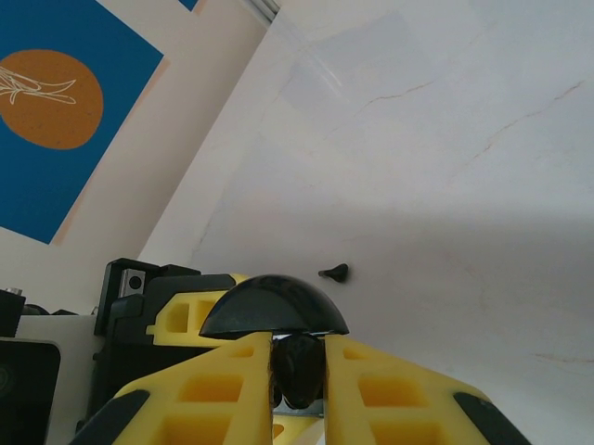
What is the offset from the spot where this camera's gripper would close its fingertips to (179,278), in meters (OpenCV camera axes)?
(-0.047, -0.011, 0.049)

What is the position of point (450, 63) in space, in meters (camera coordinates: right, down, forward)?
(0.148, -0.149, 0.340)

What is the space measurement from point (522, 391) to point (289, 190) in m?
0.30

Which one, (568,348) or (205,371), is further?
(568,348)

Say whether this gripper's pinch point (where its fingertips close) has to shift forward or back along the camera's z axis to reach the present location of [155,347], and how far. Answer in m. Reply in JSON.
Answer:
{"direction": "forward", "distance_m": 0.061}

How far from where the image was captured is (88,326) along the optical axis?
0.16m

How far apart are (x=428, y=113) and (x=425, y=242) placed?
0.13 metres

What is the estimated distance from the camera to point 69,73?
24.37 inches

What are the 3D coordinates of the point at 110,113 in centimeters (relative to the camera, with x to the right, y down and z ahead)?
(-33.8, -19.9, 66.7)

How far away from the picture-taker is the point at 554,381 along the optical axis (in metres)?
0.18

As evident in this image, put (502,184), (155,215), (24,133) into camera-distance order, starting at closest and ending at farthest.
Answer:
(502,184)
(24,133)
(155,215)

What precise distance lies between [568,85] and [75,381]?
337 mm

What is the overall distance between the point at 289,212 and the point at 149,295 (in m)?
0.27

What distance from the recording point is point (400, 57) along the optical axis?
397 mm

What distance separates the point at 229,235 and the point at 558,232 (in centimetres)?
35.6

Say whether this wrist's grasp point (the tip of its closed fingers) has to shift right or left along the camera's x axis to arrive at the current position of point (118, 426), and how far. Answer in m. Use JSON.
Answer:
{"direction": "left", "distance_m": 0.028}

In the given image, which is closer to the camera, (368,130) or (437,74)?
(437,74)

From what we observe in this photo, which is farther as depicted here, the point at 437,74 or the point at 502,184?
the point at 437,74

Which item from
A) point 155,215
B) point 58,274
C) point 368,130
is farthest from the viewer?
point 155,215

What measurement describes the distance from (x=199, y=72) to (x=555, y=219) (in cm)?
71.7

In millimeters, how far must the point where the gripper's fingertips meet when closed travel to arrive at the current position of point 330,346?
14

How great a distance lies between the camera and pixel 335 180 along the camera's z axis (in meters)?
0.38

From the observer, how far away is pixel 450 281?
243 mm

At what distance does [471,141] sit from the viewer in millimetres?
284

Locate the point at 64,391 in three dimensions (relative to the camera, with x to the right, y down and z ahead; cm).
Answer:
(-9.0, 6.7, 14.1)

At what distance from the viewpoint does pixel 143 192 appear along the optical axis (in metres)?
0.72

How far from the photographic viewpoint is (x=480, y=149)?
0.27m
